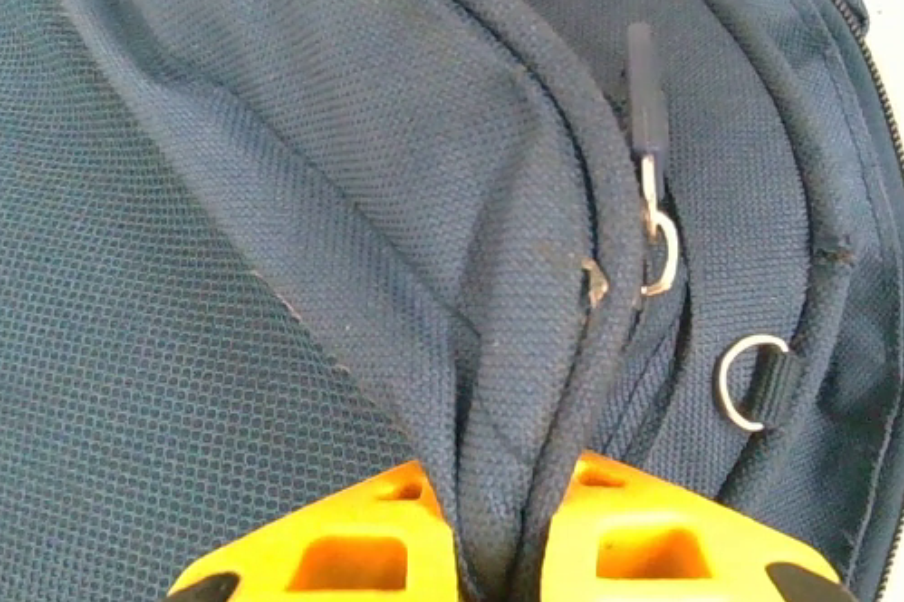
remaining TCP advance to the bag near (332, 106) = 1.2 cm
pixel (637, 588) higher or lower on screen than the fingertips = lower
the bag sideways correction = 1.9 cm left
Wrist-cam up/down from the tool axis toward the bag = up
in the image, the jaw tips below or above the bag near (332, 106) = below
